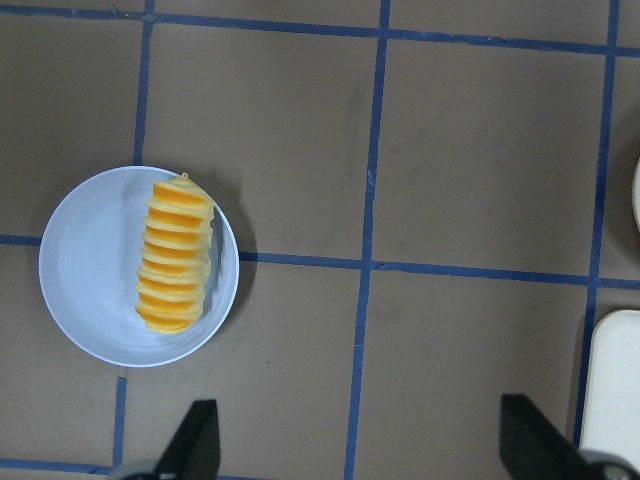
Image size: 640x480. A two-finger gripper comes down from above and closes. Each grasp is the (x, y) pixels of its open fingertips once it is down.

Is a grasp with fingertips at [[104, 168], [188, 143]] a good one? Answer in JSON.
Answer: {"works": false, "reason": "finger_hits_object"}

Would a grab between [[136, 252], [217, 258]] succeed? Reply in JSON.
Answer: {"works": true}

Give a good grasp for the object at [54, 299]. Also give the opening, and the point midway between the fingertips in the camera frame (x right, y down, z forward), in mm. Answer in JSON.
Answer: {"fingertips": [[133, 276], [218, 253]], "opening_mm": 89, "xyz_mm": [-146, 25, 466]}

